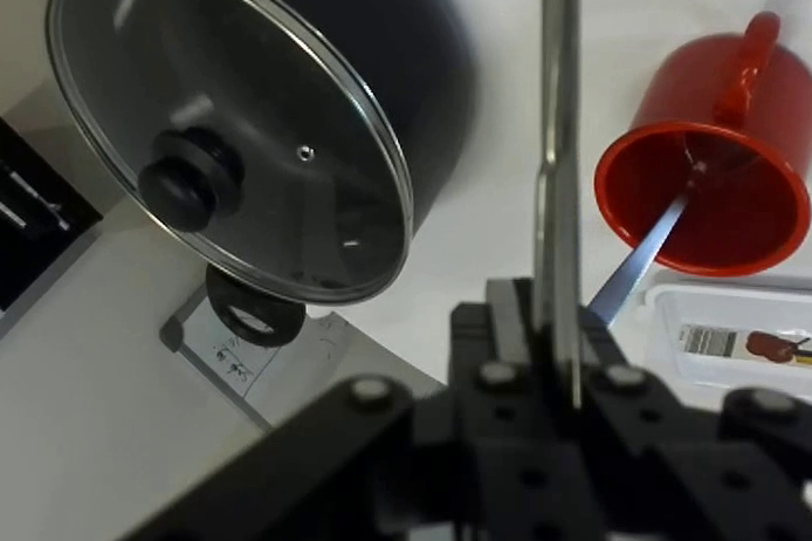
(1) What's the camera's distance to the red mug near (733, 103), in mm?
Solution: 356 millimeters
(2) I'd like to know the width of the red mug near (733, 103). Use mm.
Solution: 88 millimeters
